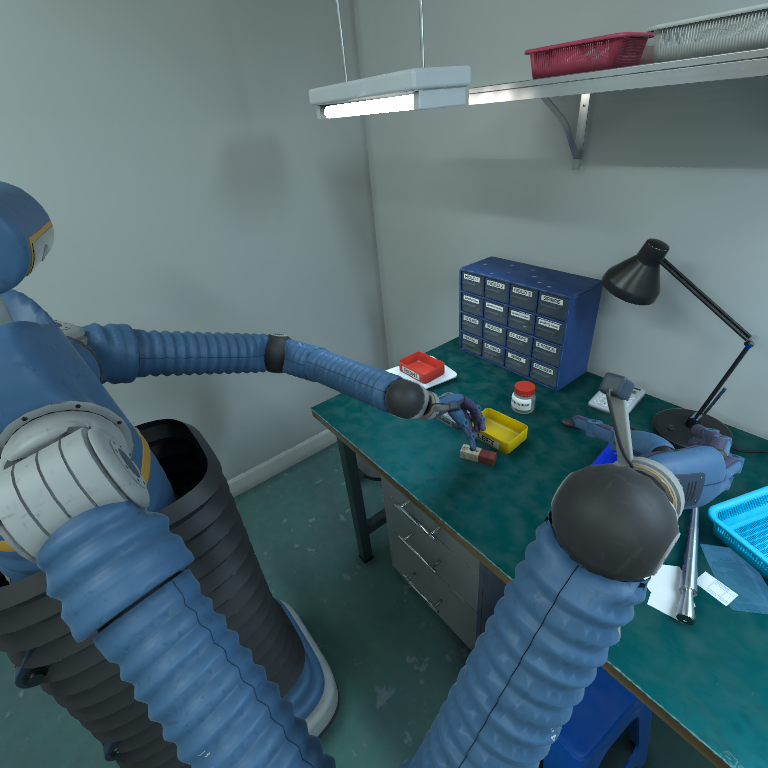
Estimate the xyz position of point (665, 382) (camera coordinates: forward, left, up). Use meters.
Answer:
(1.206, -0.796, 0.004)

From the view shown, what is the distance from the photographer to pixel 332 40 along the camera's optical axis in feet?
5.14

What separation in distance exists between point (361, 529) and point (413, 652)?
0.43m

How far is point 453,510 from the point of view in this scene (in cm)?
94.2

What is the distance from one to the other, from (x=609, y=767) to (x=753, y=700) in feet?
2.50

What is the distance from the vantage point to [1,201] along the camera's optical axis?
1.670 ft

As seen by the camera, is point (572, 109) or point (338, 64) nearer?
point (572, 109)

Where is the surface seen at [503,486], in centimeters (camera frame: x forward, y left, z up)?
(98.7, -27.6, -23.7)

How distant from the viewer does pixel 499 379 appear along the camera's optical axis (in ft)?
4.47

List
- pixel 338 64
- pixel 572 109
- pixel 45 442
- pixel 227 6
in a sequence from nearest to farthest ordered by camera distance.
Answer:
pixel 45 442
pixel 572 109
pixel 227 6
pixel 338 64

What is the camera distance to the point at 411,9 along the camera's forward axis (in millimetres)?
1379

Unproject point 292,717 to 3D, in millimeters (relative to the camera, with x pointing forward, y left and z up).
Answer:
(474, 102, -371)

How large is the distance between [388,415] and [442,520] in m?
0.41

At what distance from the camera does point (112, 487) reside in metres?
0.47

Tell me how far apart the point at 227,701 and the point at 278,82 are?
1771 millimetres

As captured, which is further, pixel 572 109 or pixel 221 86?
pixel 221 86

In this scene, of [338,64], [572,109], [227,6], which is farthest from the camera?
[338,64]

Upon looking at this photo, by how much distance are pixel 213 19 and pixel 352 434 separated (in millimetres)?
1361

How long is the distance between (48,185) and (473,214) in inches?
52.02

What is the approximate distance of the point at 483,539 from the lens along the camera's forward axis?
2.863 ft

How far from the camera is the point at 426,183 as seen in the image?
1.62 meters

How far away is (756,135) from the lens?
864 mm

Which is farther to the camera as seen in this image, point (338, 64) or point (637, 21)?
point (338, 64)
